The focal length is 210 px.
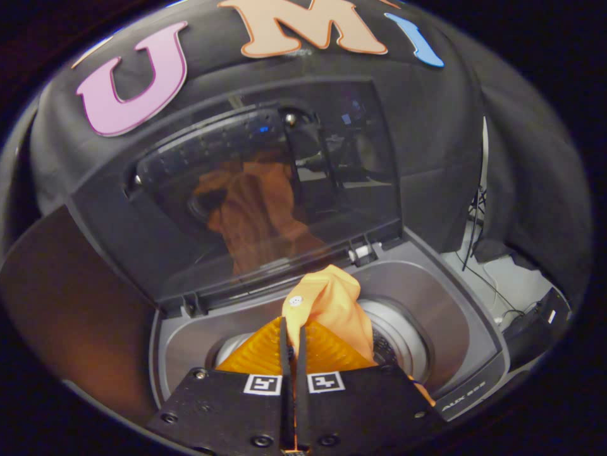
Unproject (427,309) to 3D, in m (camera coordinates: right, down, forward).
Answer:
(0.148, 0.107, 0.195)

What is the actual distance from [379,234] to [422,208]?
0.385 meters

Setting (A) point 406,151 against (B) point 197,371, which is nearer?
(B) point 197,371

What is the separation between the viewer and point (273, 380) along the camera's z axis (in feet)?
0.187

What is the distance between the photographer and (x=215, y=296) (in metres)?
0.243

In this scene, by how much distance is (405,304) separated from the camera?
9.08 inches

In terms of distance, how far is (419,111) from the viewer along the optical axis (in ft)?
1.211

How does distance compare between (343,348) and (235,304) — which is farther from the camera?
(235,304)

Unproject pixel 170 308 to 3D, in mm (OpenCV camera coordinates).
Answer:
(-196, 134, 239)

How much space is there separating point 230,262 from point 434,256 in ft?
0.816

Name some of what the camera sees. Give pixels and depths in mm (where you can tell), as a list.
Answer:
- orange shirt (332, 303)
- drum (398, 330)
- lid (264, 190)
- button (296, 300)
- washer (455, 330): 142 mm

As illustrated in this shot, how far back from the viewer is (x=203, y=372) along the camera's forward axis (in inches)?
2.22

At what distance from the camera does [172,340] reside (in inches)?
7.43

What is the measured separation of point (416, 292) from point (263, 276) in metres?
0.195

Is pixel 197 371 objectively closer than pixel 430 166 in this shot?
Yes

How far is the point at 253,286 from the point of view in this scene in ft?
0.821

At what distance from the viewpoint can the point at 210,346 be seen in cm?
21.8

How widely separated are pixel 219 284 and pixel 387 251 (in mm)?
225
